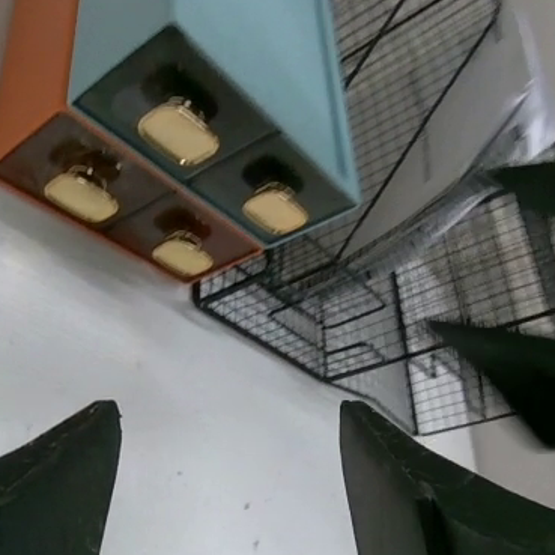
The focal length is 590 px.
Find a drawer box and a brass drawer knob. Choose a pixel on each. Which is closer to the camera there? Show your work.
Drawer box: pixel (202, 69), depth ≈ 26.1 cm
Brass drawer knob: pixel (181, 253), depth ≈ 36.9 cm
Depths: 26.1 < 36.9
Answer: drawer box
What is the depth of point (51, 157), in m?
0.305
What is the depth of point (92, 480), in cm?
12.6
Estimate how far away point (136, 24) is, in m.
0.256
